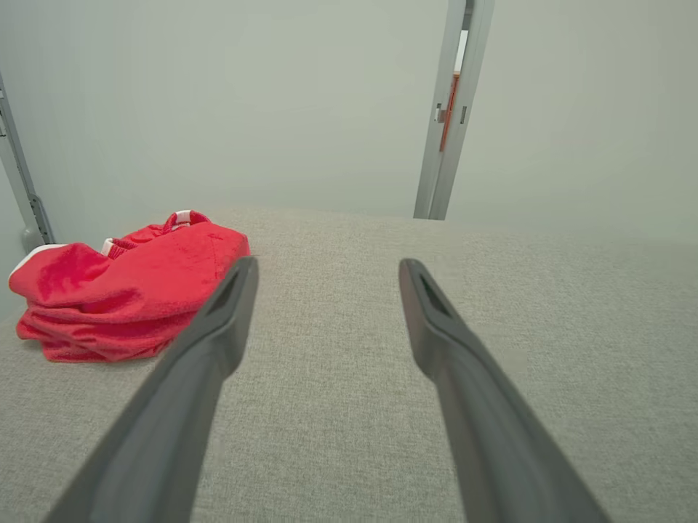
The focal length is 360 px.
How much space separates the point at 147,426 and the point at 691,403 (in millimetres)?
368

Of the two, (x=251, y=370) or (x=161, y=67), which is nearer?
(x=251, y=370)

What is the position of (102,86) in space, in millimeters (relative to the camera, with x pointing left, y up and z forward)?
(549, 392, 718)

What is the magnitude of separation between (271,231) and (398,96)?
0.461 m

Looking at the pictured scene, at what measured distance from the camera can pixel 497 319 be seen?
33.3cm

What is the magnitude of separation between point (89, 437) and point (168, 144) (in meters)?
0.740

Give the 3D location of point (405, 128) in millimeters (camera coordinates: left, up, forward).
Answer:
(-121, 290, 768)

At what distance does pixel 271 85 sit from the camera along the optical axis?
2.375ft

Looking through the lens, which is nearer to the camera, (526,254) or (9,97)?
(526,254)

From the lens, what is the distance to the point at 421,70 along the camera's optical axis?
2.337 ft

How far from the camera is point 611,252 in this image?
48.3 cm

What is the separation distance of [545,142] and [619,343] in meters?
0.593

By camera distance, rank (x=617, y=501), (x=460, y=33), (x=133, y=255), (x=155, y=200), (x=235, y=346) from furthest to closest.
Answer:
(x=155, y=200)
(x=460, y=33)
(x=133, y=255)
(x=617, y=501)
(x=235, y=346)

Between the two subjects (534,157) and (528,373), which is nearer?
(528,373)

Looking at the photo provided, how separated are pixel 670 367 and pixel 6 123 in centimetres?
125.0

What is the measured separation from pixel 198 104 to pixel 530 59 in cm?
69.1

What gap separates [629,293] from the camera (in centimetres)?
38.9

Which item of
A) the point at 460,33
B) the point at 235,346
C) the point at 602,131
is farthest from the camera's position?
the point at 602,131

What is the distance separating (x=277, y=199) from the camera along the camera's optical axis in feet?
2.792

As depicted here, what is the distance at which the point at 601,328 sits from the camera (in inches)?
13.13

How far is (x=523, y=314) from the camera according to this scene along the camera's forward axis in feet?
1.115

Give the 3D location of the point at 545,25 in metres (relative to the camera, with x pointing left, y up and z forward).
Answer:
(-0.372, 0.447, 0.671)

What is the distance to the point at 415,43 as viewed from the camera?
68.9cm
